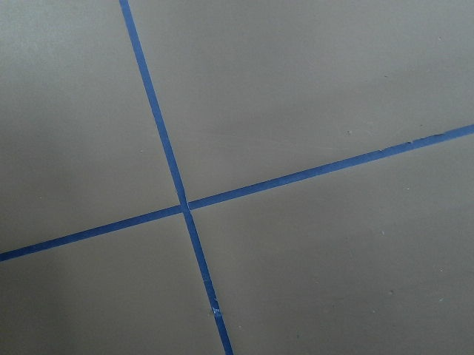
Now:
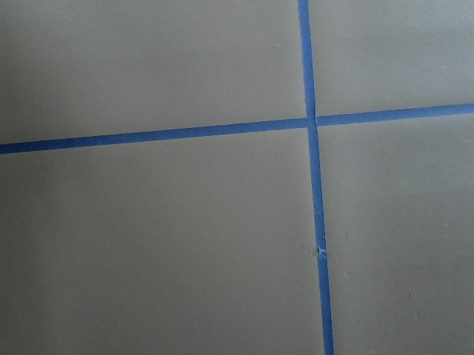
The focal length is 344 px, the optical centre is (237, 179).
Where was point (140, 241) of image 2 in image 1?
[74, 324]
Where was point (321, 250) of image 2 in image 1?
[216, 310]
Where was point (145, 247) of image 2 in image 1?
[79, 328]
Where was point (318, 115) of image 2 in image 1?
[188, 200]
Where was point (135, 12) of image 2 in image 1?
[29, 146]
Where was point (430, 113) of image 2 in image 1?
[283, 182]
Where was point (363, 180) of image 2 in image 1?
[237, 247]
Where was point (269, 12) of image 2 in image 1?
[131, 125]
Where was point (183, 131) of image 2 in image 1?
[86, 233]
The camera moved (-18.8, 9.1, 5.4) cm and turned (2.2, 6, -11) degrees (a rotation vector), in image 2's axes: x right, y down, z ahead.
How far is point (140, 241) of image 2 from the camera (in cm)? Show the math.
Same point in image 1: (74, 324)
Lens distortion: small
Corrected for the turn = (74, 324) rotated by (-2.2, -6, 11) degrees = (-4, 309)
Disparity in x = -4 - 140 = -144 px
Pixels from centre = -4 - 237 = -241 px
Depth = (focal length * move right - pixels from centre * move ahead) / disparity = (344 * (-18.8) - (-241) * 5.4) / (-144) = (-6467.2 - (-1301.4)) / (-144) = -5165.8 / (-144) = 35.9 cm
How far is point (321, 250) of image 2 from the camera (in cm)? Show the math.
Same point in image 1: (216, 310)
Lens distortion: small
Corrected for the turn = (216, 310) rotated by (-2.2, -6, 11) degrees = (152, 317)
Disparity in x = 152 - 321 = -169 px
Pixels from centre = 152 - 237 = -85 px
Depth = (focal length * move right - pixels from centre * move ahead) / disparity = (344 * (-18.8) - (-85) * 5.4) / (-169) = (-6467.2 - (-459)) / (-169) = -6008.2 / (-169) = 35.6 cm
